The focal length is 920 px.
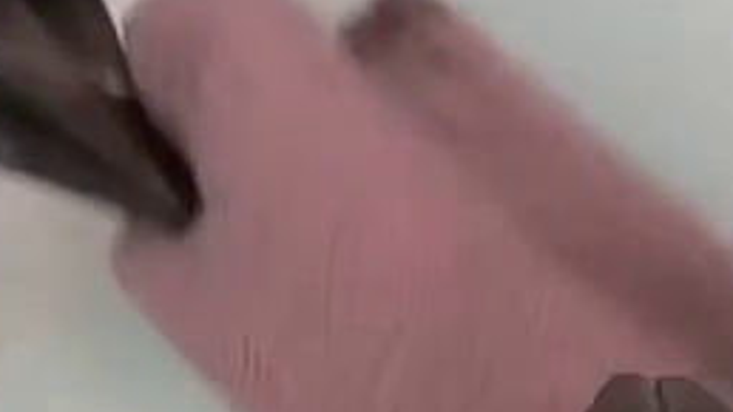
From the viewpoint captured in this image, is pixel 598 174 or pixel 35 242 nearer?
pixel 598 174

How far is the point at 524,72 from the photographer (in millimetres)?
258

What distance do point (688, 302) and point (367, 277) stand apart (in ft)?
0.275

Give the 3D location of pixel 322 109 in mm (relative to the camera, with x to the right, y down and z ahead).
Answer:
(-11, -27, 267)

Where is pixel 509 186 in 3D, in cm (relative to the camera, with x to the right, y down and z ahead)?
(3.8, -0.5, 23.8)

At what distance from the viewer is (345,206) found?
25.3 centimetres

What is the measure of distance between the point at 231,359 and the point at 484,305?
0.273ft

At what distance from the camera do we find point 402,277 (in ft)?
0.779

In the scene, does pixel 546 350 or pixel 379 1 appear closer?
pixel 546 350

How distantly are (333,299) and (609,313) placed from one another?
7.7 centimetres

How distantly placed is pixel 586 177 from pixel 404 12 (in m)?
0.090

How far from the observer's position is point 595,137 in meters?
0.235

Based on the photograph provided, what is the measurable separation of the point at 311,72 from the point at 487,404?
114 millimetres

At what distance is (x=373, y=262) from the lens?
0.243 meters

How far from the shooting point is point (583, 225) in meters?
0.224

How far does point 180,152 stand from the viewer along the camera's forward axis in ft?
0.938

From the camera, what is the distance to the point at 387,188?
248 millimetres

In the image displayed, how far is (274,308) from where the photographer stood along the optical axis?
10.36 inches

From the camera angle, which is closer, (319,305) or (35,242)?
(319,305)

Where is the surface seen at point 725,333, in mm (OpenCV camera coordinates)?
(79, 28, 193)
